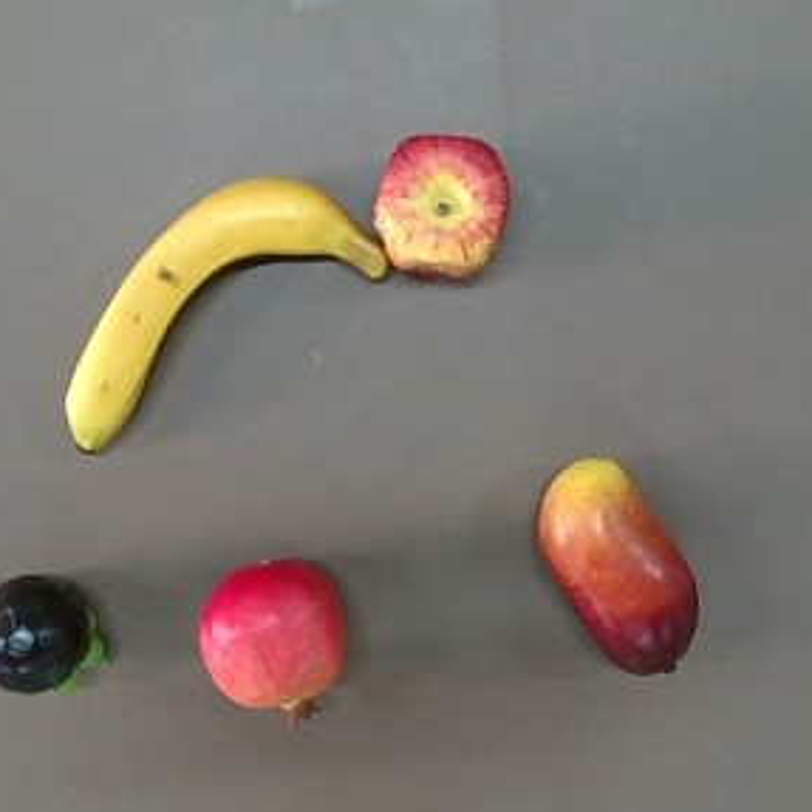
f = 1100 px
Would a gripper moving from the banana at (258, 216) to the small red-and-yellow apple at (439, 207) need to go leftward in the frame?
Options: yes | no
no
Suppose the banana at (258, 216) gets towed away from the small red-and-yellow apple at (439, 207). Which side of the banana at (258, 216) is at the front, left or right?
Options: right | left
left
